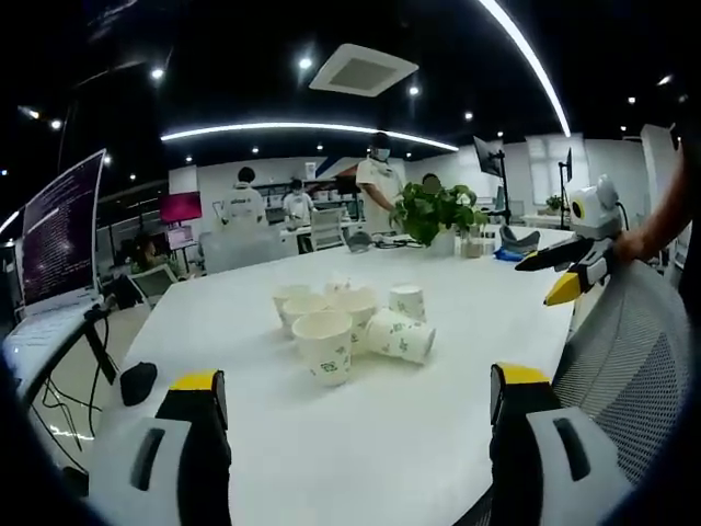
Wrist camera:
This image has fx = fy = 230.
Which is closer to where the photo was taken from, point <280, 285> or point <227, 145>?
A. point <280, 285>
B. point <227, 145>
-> A.
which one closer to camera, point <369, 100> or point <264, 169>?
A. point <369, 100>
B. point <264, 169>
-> A.
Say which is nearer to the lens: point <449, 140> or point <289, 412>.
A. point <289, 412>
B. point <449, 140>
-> A.
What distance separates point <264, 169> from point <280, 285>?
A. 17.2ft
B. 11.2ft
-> A.
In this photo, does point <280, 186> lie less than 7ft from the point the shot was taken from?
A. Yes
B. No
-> B.
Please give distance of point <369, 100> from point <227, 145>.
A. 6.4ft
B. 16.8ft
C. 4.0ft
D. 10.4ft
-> D.
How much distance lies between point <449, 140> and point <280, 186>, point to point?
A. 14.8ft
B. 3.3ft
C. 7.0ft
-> A.
